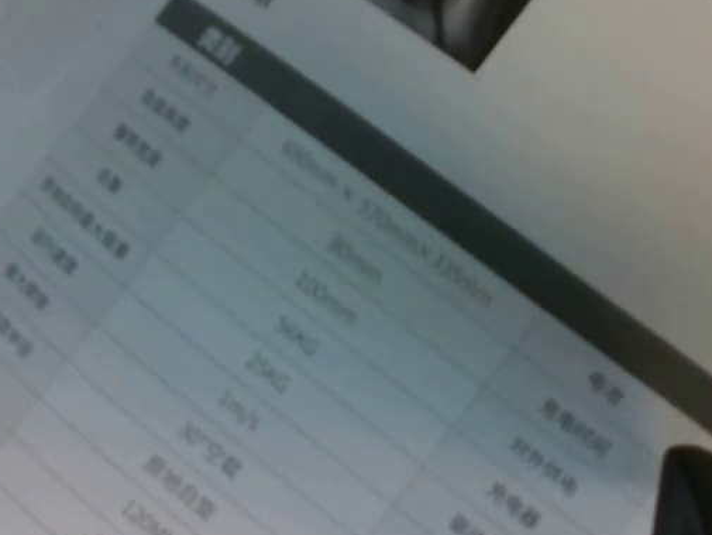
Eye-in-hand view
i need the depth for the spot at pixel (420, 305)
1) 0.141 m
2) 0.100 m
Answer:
1) 0.141 m
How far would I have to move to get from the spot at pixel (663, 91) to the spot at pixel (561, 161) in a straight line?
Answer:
0.020 m
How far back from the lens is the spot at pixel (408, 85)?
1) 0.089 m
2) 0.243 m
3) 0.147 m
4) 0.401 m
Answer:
3) 0.147 m
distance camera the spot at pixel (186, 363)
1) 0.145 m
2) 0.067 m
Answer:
1) 0.145 m
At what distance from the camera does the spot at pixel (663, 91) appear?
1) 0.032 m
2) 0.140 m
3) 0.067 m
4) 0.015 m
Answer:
2) 0.140 m
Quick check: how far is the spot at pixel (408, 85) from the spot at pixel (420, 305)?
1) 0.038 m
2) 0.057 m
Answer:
1) 0.038 m
